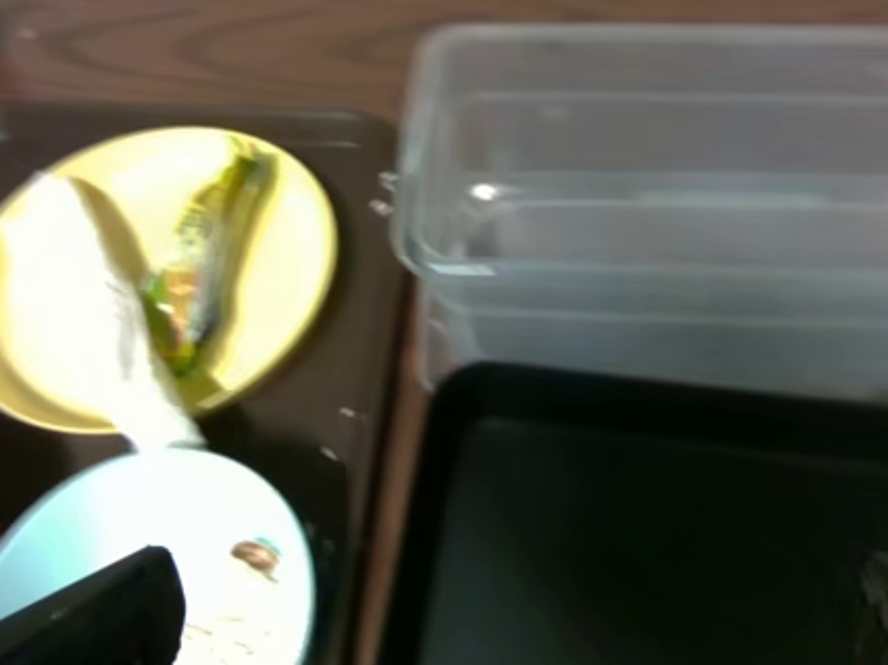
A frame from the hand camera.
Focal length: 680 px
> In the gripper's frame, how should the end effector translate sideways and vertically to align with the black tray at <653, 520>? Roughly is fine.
right: 6 centimeters / down: 11 centimeters
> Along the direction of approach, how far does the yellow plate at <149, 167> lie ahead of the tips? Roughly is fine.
roughly 32 centimeters
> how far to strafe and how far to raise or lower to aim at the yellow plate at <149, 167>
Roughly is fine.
left: 20 centimeters / up: 1 centimeter
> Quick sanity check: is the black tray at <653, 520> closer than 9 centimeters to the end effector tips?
no
